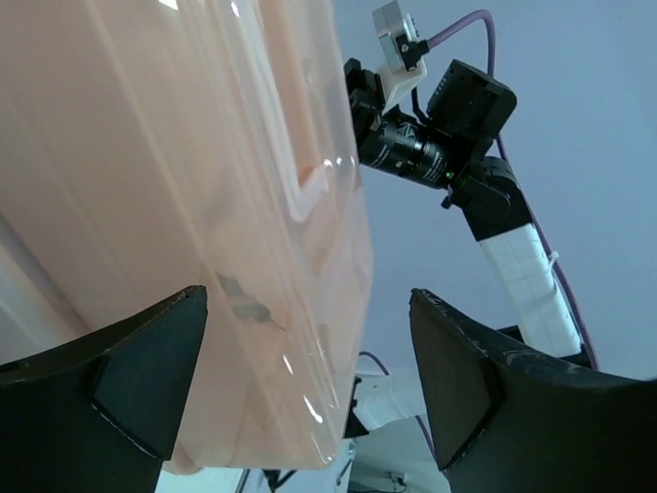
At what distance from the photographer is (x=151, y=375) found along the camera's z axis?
0.103 meters

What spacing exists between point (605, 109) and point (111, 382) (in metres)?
0.721

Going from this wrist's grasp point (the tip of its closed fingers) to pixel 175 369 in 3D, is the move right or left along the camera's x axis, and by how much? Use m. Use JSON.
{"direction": "left", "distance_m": 0.038}

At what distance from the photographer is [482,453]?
81mm

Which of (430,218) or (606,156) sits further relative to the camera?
(430,218)

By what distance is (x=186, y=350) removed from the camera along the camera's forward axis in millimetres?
128

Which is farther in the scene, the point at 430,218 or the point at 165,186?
the point at 430,218

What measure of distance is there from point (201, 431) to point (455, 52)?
600 mm

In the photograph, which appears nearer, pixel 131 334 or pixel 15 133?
pixel 131 334

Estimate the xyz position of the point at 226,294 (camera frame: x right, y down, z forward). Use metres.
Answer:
(-0.038, 0.018, 0.164)

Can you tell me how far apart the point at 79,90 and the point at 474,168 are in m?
0.341

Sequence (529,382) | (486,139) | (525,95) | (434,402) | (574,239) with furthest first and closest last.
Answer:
(574,239) > (525,95) > (486,139) > (434,402) > (529,382)

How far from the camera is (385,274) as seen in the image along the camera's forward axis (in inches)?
33.47

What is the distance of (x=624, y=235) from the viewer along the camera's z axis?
669mm

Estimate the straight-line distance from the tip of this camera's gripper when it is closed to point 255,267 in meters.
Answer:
0.030

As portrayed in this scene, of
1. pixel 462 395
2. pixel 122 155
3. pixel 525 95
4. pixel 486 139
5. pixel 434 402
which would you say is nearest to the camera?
pixel 462 395

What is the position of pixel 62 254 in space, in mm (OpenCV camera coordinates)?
(-99, 1, 153)

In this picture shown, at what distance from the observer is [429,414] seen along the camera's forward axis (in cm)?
12.1

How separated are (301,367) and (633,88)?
65.0 centimetres

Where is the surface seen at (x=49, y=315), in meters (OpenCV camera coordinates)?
(-0.109, 0.026, 0.161)

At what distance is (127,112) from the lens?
13.1 cm

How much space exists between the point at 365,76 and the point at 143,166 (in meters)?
0.270

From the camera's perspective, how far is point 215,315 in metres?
0.168

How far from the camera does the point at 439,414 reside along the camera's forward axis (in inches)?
4.37

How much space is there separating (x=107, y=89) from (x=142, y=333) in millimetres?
81

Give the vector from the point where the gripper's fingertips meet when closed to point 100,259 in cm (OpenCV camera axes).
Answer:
(-8.0, -1.3, 0.5)

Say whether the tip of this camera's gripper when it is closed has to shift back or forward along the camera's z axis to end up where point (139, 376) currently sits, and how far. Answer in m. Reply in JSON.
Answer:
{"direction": "back", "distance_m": 0.053}
